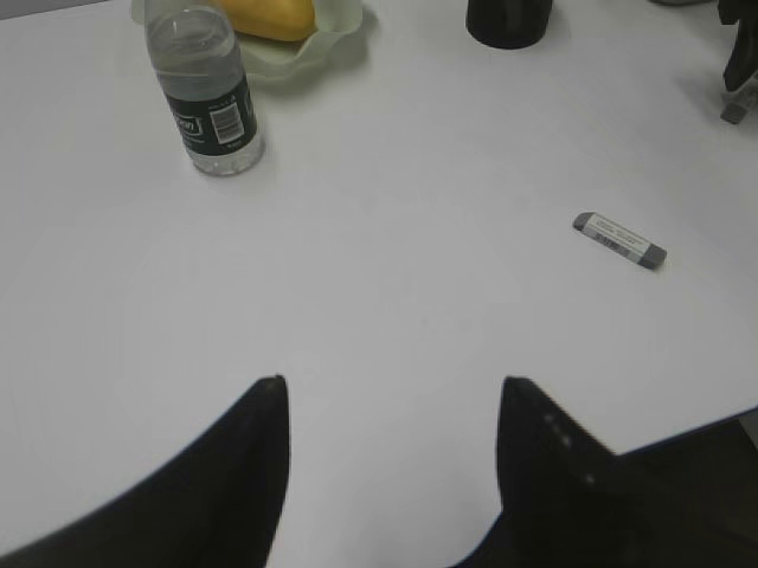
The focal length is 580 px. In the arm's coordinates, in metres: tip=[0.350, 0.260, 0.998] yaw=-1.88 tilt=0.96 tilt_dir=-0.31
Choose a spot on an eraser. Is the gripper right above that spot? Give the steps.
Eraser: at (601, 230)
Going straight down, the gripper lands at: (382, 564)
Error right in the picture ≈ 0.155 m
Error up in the picture ≈ 0.215 m
Picture right, in the arm's axes = (cos(yaw), sin(yaw)) = (cos(-1.88), sin(-1.88)) = (-0.304, -0.953)
Picture up, in the arm's axes = (-sin(yaw), cos(yaw)) = (0.953, -0.304)
Move = error right · picture right + error up · picture up = 0.155 · (-0.304, -0.953) + 0.215 · (0.953, -0.304) = (0.158, -0.213) m
Target = tip + move = (0.350, 0.260) + (0.158, -0.213) = (0.508, 0.047) m
Length of the move = √(0.158² + (-0.213)²) = 0.265 m
Lined up (within 0.02 m)? 0.265 ≥ 0.02, so no
